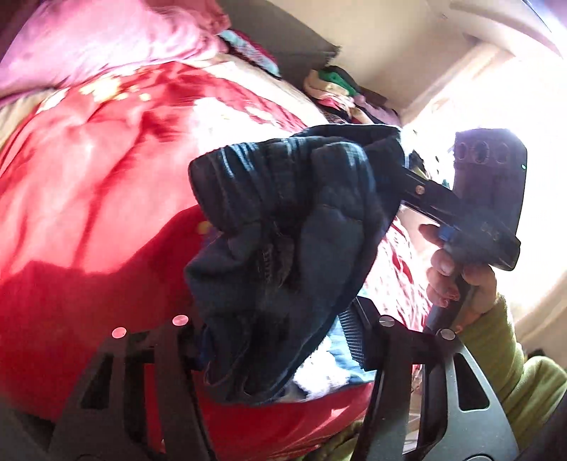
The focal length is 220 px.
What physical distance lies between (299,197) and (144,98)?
0.33 metres

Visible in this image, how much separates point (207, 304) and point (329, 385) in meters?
0.13

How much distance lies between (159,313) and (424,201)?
0.18 m

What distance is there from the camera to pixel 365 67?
1799mm

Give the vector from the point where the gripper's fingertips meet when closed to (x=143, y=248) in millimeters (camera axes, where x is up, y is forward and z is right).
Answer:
(18, 7, -103)

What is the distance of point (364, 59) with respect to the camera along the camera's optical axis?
1.72 metres

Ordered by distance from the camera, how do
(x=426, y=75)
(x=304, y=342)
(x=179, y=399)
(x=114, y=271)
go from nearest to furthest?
1. (x=179, y=399)
2. (x=304, y=342)
3. (x=114, y=271)
4. (x=426, y=75)

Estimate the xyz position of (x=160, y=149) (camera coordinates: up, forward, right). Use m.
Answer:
(0.082, 0.197, -0.130)

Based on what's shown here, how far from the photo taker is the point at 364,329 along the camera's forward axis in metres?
0.07

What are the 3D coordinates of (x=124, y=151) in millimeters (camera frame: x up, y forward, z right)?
(79, 179, -169)

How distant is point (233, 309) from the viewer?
84mm

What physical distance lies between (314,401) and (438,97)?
237.1 cm

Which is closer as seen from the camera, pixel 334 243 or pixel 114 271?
pixel 334 243

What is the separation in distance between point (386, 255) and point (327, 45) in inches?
83.16

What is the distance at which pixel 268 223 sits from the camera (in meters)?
0.09

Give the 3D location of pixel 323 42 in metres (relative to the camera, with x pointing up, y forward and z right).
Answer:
(1.737, 1.491, 0.387)

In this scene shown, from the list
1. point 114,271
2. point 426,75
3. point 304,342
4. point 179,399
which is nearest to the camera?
point 179,399

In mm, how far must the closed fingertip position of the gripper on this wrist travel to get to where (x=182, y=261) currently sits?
81

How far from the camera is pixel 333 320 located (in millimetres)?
84

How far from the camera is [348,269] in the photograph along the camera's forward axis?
8.0 cm

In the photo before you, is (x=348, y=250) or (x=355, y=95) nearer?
(x=348, y=250)

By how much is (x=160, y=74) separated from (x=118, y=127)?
0.27 m

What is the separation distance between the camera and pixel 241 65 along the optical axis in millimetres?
1014

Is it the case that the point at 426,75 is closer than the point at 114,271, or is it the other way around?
the point at 114,271

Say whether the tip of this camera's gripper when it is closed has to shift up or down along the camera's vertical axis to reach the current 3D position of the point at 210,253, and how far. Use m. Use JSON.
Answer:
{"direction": "up", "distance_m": 0.024}

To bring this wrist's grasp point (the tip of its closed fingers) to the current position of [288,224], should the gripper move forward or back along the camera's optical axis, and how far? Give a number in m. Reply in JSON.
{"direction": "back", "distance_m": 0.040}

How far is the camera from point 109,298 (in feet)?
0.33
